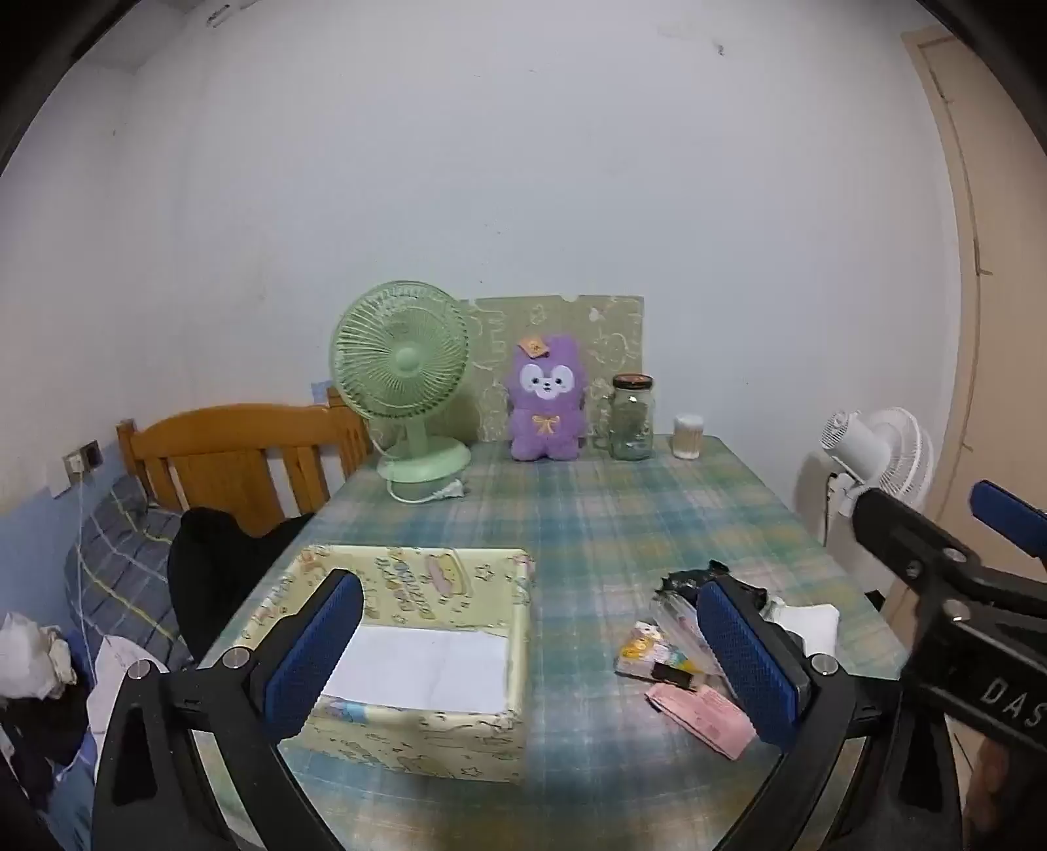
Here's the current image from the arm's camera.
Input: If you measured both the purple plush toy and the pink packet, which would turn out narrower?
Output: pink packet
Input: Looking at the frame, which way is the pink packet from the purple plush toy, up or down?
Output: down
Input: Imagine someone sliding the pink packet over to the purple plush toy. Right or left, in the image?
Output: left
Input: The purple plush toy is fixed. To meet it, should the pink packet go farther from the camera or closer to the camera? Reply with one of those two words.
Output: farther
